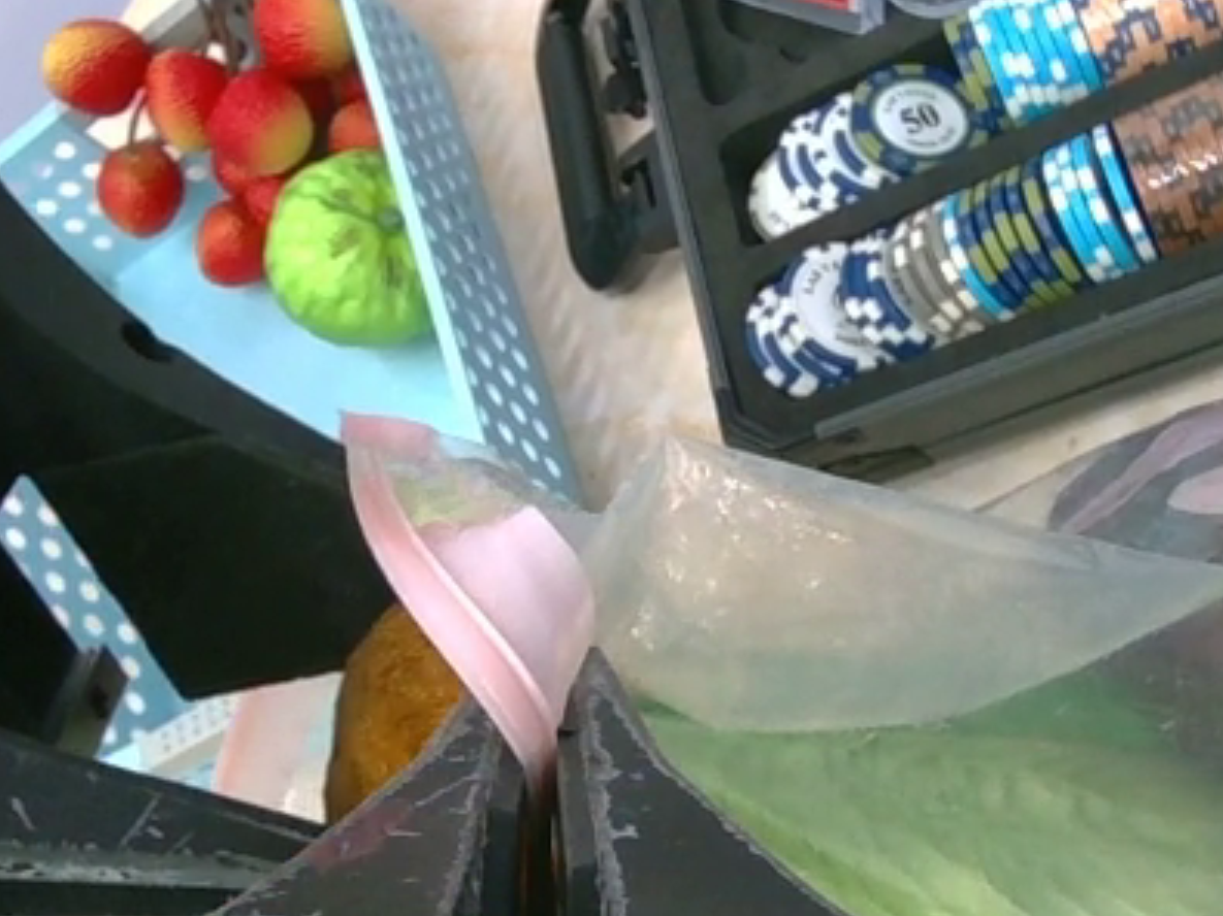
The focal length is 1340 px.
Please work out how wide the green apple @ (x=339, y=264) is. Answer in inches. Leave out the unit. 2
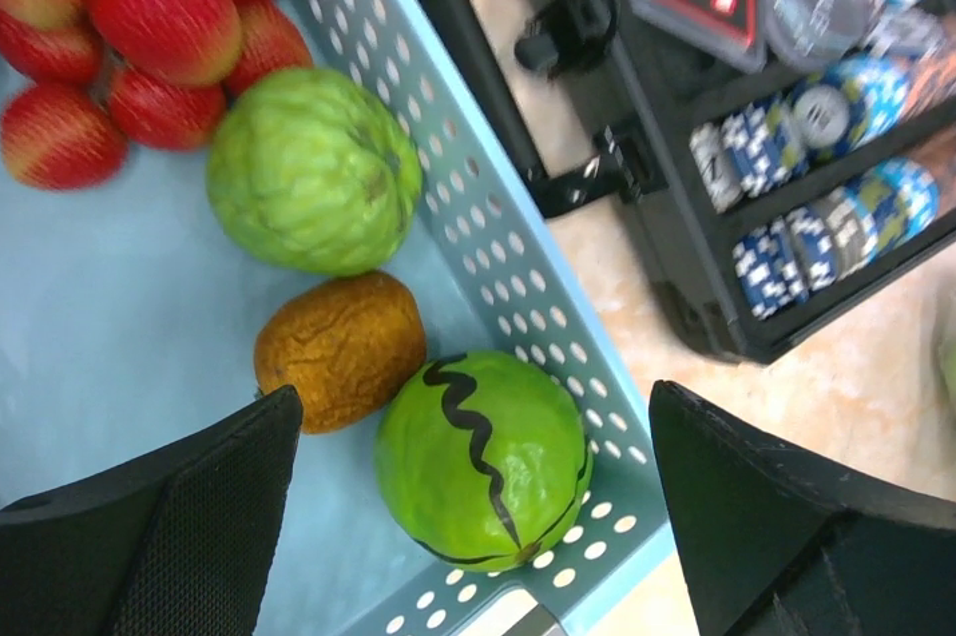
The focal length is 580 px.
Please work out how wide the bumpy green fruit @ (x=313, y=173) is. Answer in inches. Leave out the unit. 3
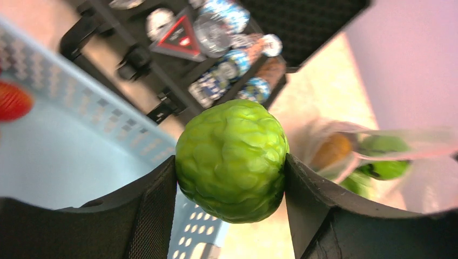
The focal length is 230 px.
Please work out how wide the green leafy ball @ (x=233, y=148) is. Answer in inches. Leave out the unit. 2
